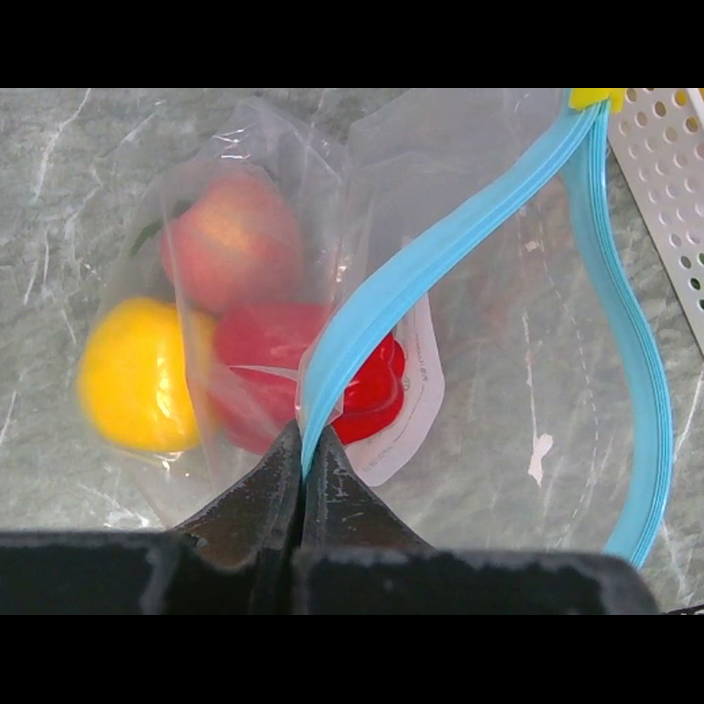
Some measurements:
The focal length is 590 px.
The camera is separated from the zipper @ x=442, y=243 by 121 millimetres.
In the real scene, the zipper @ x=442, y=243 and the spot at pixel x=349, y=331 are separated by 26 millimetres, point to point.
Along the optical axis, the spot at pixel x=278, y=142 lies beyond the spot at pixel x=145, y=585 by 306 millimetres.
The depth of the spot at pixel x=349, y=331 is 120 millimetres.
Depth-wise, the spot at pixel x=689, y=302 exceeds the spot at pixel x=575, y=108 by 241 millimetres.
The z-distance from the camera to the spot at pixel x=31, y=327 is 318 millimetres.
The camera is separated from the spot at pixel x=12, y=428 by 317 millimetres.
